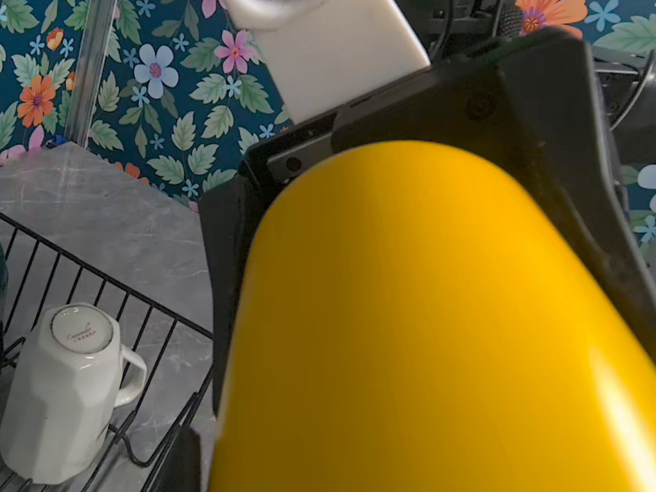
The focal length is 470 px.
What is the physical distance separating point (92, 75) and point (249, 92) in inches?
11.68

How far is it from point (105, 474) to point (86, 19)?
665 millimetres

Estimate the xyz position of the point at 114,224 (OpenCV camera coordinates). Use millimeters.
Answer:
(-330, -30, 673)

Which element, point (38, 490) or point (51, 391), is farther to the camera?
point (38, 490)

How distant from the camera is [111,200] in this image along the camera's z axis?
0.719m

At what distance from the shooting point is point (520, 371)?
70mm

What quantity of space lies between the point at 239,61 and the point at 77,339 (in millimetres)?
558

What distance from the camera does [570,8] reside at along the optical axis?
0.667 meters

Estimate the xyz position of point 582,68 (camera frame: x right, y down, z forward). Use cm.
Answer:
(5.4, -3.8, 11.4)

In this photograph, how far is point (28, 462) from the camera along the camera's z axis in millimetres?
331

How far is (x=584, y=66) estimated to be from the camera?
114 mm

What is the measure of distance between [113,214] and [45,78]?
25.4cm

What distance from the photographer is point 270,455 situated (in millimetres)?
70

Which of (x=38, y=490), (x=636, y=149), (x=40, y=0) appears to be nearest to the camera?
(x=636, y=149)

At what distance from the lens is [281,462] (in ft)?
0.224

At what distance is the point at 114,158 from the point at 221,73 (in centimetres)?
28.8

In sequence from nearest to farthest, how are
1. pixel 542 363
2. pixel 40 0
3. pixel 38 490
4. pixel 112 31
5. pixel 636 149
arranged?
pixel 542 363 → pixel 636 149 → pixel 38 490 → pixel 40 0 → pixel 112 31

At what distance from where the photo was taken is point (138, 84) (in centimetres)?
78.9

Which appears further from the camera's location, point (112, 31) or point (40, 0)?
point (112, 31)

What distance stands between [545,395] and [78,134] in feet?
3.056

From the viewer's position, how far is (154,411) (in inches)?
18.69

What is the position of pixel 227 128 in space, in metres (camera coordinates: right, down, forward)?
(-0.183, -0.196, 0.799)

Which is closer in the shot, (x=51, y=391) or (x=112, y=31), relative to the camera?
(x=51, y=391)
